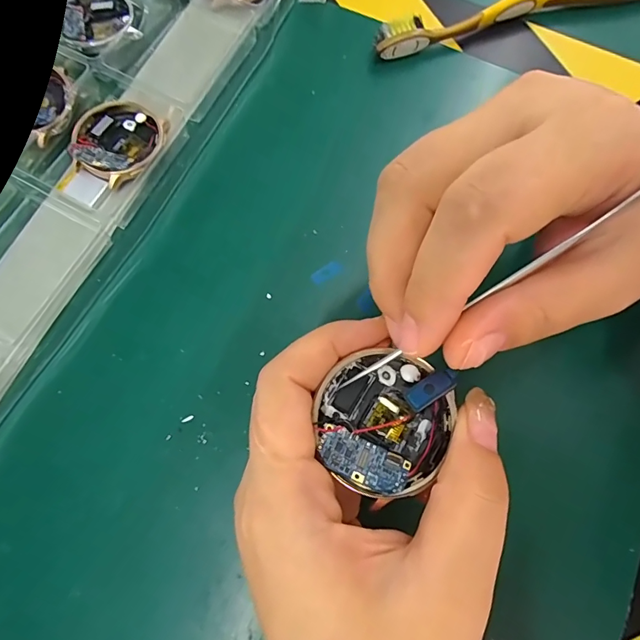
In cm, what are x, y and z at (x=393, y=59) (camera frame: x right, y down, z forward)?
(4.2, -15.0, 24.7)

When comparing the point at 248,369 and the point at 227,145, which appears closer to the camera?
the point at 248,369

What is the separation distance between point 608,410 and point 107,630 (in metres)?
0.244

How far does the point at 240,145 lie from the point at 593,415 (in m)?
0.227

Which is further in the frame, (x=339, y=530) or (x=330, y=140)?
(x=330, y=140)

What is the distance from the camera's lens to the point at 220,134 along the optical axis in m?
0.231

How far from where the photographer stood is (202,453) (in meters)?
0.189

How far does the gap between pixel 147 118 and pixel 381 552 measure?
0.753 ft

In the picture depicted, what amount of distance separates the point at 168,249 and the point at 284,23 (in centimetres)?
15.1

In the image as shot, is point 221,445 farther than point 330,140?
No

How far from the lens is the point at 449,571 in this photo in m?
0.107

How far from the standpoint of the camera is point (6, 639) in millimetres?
171

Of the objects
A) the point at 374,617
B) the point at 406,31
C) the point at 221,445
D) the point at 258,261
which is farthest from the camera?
the point at 406,31

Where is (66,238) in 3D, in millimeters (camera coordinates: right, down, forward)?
(-127, -41, 214)

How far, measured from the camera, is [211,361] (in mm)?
201

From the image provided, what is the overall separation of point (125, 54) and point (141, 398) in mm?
199

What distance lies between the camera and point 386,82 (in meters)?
0.244

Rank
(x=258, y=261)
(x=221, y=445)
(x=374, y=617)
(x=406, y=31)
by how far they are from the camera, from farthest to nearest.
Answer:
(x=406, y=31)
(x=258, y=261)
(x=221, y=445)
(x=374, y=617)

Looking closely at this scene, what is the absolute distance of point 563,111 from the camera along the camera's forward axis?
0.106 meters

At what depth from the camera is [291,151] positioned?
0.230 m

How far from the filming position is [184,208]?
8.65 inches

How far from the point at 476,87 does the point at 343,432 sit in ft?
0.718

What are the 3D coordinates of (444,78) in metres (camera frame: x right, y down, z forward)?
(0.072, -0.140, 0.248)
